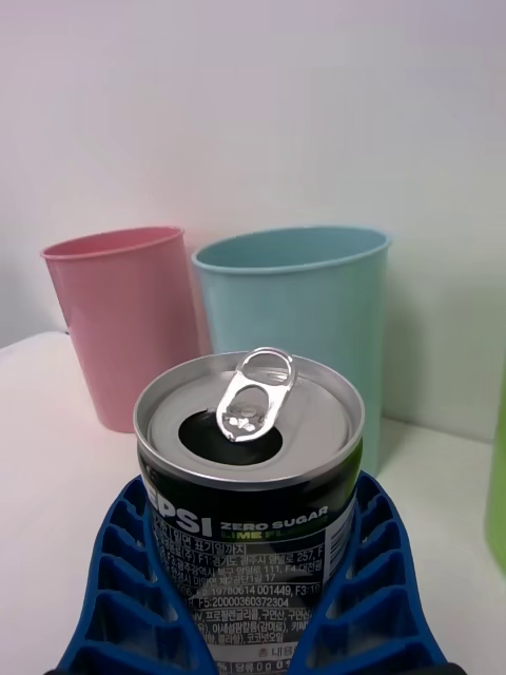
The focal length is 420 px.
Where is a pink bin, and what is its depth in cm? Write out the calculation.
Location: (125, 310)
Opposite edges: (74, 344), (192, 303)
Span in pixels = sqrt((192 - 74)**2 + (344 - 303)**2) = 125 px
Physical span ~ 14.3 cm
Distance = focal length * physical span / span in pixels = 420 * 14.3 / 125 = 48.0 cm
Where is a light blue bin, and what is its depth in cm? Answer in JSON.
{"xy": [331, 296], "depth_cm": 28.8}
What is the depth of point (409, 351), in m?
0.433
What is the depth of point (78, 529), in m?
0.376
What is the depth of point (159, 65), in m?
0.466
